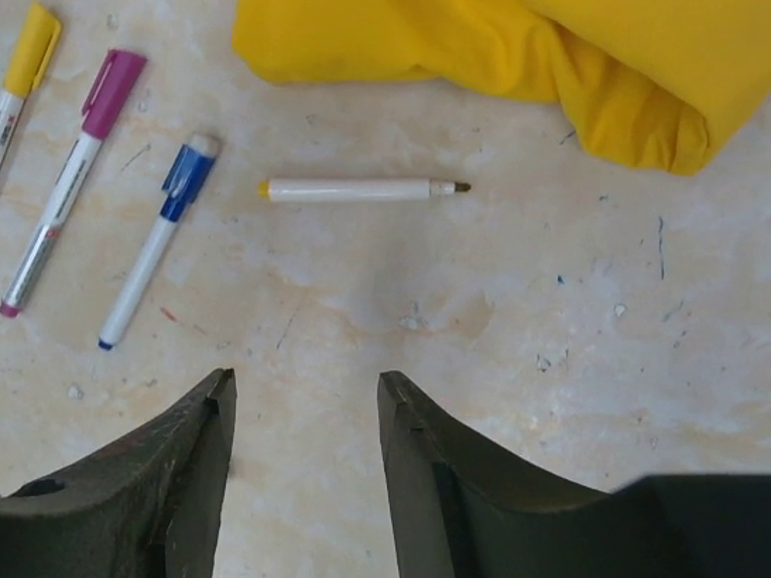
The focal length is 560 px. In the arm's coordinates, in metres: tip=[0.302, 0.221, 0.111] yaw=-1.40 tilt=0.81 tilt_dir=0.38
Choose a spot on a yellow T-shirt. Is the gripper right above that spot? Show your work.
Yellow T-shirt: at (506, 30)
Where the gripper would land: (356, 329)
Offset right in the image: about 0.054 m
Offset up in the image: about 0.108 m
Image right, in the arm's axes = (cos(yaw), sin(yaw)) = (cos(-1.40), sin(-1.40)) = (0.170, -0.985)
Image up, in the arm's axes = (-sin(yaw), cos(yaw)) = (0.985, 0.170)
Move = offset right * image right + offset up * image up = 0.054 * (0.170, -0.985) + 0.108 * (0.985, 0.170) = (0.116, -0.035) m
New position = tip + move = (0.302, 0.221) + (0.116, -0.035) = (0.418, 0.186) m
Length of the move = sqrt(0.116^2 + (-0.035)^2) = 0.121 m
Lined up (within 0.02 m)? 0.121 >= 0.02, so no
